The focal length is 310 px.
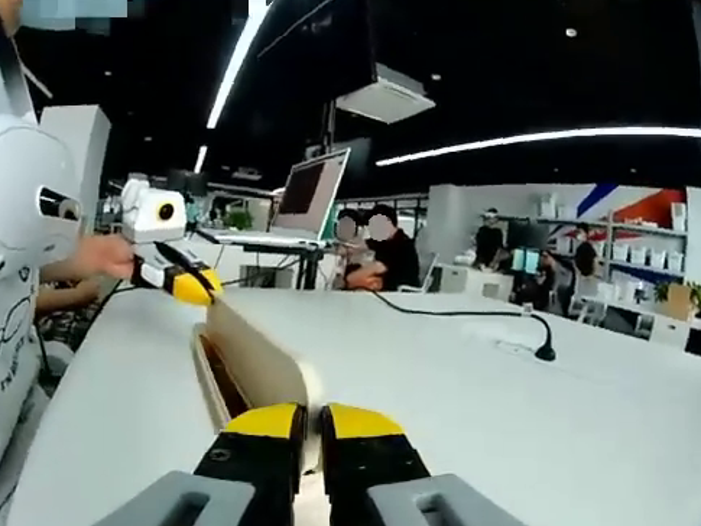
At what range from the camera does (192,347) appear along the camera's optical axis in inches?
11.36

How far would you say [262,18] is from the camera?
1.77 m

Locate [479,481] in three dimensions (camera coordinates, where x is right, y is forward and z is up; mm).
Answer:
(88, 145, -138)

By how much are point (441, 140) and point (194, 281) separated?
4.83 metres

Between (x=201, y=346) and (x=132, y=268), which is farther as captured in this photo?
(x=132, y=268)

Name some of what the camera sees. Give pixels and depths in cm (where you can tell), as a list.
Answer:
- laptop (311, 195): 81.6 cm
- lid (262, 356): 17.4 cm
- black cable (463, 311)

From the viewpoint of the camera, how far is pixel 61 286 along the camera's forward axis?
0.59m

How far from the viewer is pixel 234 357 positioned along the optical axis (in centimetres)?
22.1

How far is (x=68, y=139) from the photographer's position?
2.81 m

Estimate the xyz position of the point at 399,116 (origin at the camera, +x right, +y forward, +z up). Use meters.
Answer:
(0.671, 3.566, 1.874)

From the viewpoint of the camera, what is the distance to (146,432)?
0.14 m

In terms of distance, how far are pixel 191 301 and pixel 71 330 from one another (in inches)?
22.05

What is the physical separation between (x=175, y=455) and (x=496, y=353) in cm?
45.0

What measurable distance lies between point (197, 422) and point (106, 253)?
28.9 centimetres

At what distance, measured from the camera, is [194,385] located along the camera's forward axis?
214 millimetres

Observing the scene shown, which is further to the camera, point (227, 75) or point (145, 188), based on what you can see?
point (227, 75)

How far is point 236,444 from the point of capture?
7.3cm

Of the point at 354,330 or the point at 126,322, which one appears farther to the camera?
the point at 354,330
